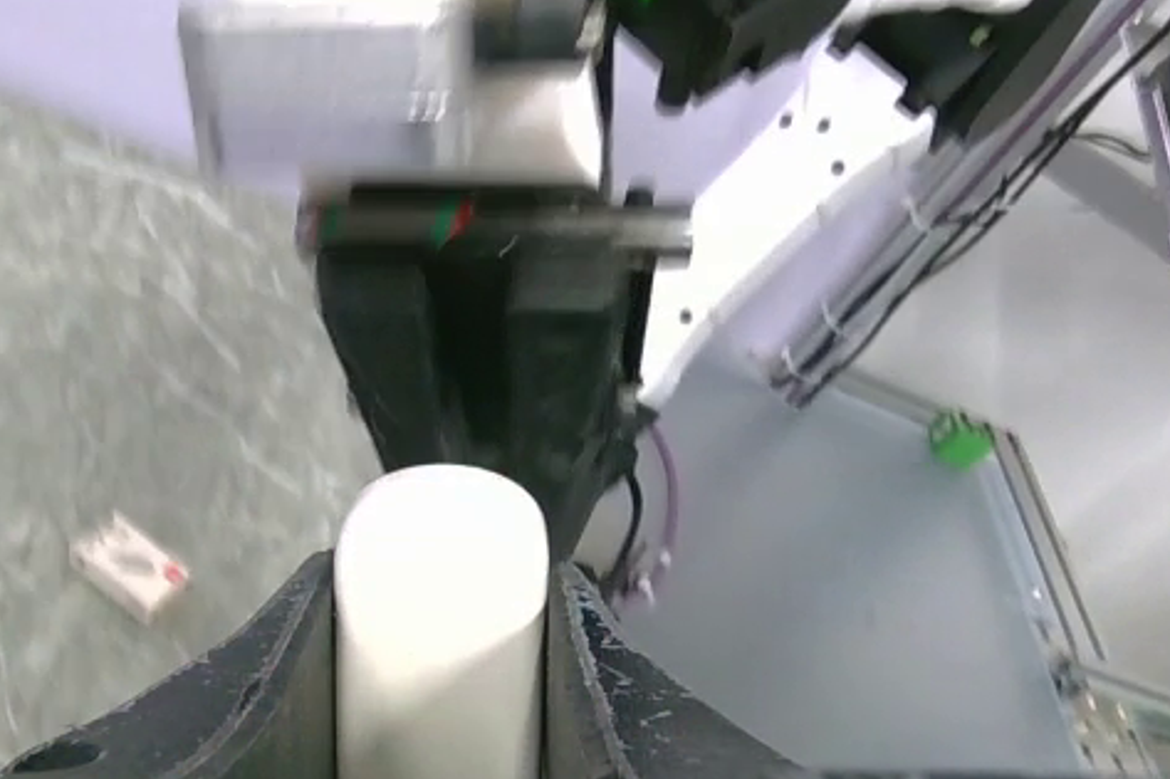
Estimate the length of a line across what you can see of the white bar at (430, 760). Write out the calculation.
Actual span ≈ 2.6 cm
Edges: (337, 760), (538, 760)
Apparent span = 538 - 337 = 201 px
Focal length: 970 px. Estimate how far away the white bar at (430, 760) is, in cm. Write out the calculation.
Depth = focal length × actual span / apparent span = 970 × 2.6 / 201 = 12.5 cm
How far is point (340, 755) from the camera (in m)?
0.126
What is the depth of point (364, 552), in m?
0.124
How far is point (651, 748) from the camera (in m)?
0.079
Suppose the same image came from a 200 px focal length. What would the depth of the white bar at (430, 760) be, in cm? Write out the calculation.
Depth = focal length × actual span / apparent span = 200 × 2.6 / 201 = 2.6 cm
